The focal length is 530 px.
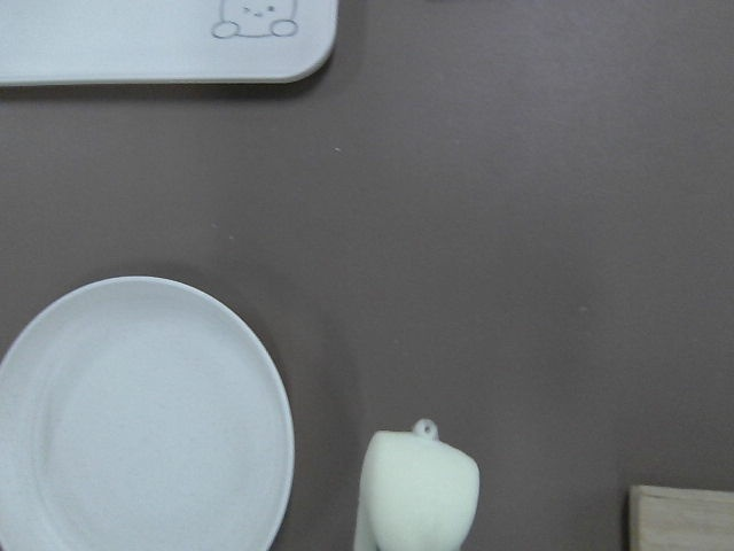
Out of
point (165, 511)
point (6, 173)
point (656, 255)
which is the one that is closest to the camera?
point (656, 255)

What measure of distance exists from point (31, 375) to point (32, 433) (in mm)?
36

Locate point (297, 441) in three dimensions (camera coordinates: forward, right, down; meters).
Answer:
(0.317, -0.042, 0.100)

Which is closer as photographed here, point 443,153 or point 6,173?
point 443,153

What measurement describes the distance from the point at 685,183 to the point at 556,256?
0.270 ft

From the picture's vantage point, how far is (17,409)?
32.4 cm

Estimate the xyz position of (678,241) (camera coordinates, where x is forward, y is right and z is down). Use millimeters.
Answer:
(297, 174, -18)

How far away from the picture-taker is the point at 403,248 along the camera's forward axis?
0.32m

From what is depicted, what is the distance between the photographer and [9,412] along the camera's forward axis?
32.2 centimetres

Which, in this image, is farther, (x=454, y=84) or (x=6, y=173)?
(x=6, y=173)

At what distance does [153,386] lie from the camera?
1.082 ft

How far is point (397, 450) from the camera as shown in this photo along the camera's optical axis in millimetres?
179

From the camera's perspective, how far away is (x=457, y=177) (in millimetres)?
323

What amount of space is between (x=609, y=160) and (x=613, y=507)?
7.64 inches

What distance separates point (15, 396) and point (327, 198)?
8.93 inches

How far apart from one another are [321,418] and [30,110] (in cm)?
30.6

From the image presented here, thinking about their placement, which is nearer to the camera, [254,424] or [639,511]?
[639,511]

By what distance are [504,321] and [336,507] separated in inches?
5.73

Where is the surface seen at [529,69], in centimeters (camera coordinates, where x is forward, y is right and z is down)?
(32.5, 9.8, -12.5)

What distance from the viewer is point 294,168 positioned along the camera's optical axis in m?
0.34

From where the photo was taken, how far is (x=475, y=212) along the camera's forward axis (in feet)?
1.04

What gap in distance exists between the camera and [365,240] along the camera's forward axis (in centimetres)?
32.8

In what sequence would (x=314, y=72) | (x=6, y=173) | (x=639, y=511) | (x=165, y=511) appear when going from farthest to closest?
(x=6, y=173), (x=314, y=72), (x=165, y=511), (x=639, y=511)
